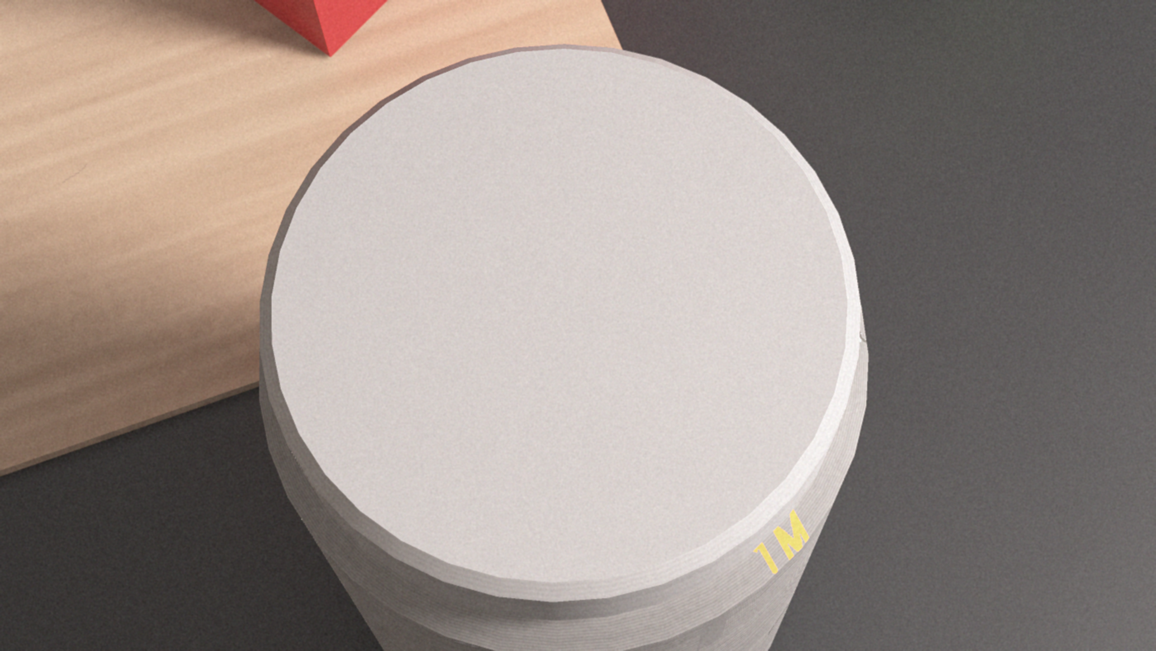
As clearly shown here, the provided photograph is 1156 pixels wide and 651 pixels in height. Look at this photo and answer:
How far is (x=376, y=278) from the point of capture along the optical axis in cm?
22.9

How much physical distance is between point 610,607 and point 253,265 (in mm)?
171

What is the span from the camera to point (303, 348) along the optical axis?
0.739 feet

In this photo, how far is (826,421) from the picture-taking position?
0.221 m

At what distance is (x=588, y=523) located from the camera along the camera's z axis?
216 millimetres

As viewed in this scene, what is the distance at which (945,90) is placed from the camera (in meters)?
0.382

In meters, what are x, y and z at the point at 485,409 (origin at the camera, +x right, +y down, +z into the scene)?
(-0.012, 0.011, 0.222)

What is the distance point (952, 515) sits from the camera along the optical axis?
34.6 centimetres

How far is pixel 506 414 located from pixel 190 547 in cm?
14.7

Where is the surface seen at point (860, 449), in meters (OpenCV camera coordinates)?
(0.058, 0.025, 0.351)

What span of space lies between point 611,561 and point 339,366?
4.4cm

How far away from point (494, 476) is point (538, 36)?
0.188m

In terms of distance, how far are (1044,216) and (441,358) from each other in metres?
0.190

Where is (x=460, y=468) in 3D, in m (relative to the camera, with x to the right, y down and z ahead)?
(-0.015, 0.018, 0.219)

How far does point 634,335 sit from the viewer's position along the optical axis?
0.739 ft

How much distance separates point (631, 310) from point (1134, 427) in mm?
167

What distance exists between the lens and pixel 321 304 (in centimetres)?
22.8

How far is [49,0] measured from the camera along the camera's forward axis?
392mm
